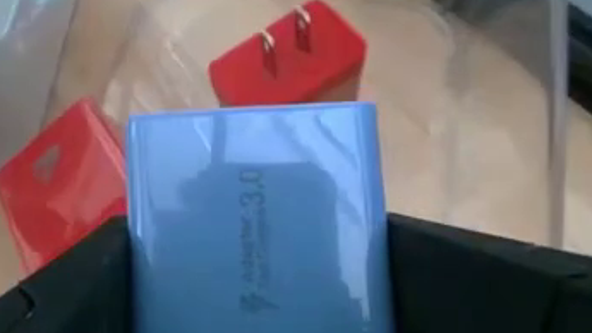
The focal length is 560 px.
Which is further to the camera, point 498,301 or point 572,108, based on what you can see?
point 572,108

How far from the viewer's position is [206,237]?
93mm

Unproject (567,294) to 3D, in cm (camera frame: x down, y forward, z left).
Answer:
(1.4, 6.8, -2.9)

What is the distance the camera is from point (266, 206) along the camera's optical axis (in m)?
0.10

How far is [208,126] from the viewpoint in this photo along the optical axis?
0.316 ft

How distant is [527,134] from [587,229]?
0.04m

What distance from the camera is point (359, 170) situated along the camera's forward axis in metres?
0.10

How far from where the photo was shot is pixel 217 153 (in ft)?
0.31

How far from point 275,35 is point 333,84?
0.97 inches

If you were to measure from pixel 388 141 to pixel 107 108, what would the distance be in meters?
0.12

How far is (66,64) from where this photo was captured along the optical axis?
25.0 centimetres

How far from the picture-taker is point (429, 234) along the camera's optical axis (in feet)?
0.31

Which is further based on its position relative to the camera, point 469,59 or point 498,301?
point 469,59

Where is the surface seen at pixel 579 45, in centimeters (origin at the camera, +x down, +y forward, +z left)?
(-4.7, 23.0, -10.6)

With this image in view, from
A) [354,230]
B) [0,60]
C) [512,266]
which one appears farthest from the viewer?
[0,60]

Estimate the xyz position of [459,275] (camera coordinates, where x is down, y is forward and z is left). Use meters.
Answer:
(0.015, 0.084, -0.022)

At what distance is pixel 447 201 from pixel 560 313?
6.09 inches

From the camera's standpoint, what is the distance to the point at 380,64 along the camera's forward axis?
245 millimetres

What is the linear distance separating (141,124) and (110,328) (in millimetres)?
35

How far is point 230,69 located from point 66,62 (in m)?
0.12

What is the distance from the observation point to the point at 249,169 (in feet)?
0.31

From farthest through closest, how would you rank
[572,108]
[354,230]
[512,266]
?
[572,108] → [354,230] → [512,266]

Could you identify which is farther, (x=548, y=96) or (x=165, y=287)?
(x=548, y=96)
